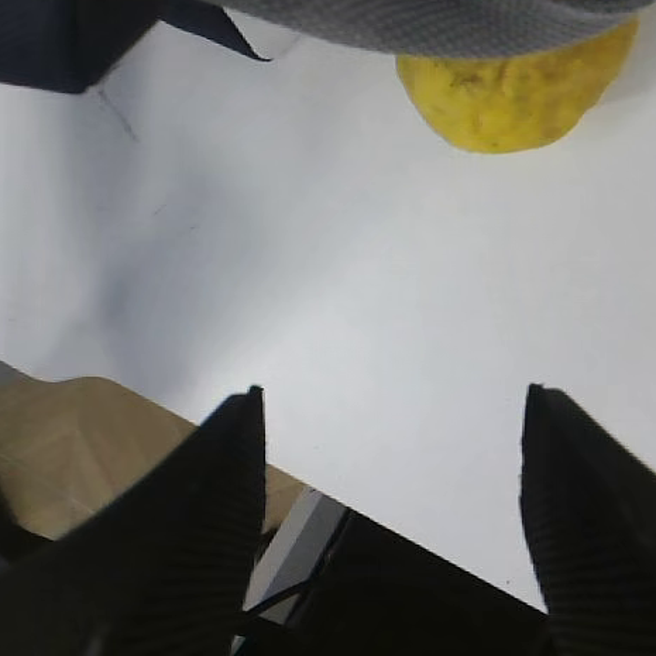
the yellow skin vert. offset from the gripper axis, wrist cam (millimeters; use signs: + is up) ... +37
the yellow skin depth along approach from the fingertips (millimeters) ... 121
